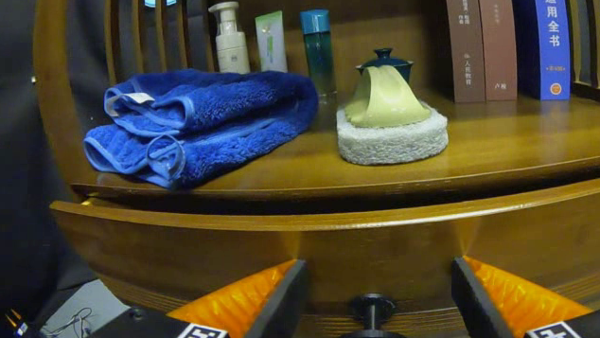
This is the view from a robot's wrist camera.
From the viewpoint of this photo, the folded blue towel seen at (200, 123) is 207 millimeters away.
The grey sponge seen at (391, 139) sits 170 millimeters from the camera.
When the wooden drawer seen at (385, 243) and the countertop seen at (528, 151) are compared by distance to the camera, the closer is the wooden drawer.
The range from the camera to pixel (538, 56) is 230 millimeters.
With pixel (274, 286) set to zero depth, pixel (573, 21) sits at 92 millimeters.
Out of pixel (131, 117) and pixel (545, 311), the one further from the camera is pixel (131, 117).
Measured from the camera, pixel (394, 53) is 429 millimeters away.
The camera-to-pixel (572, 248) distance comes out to 105 millimeters.
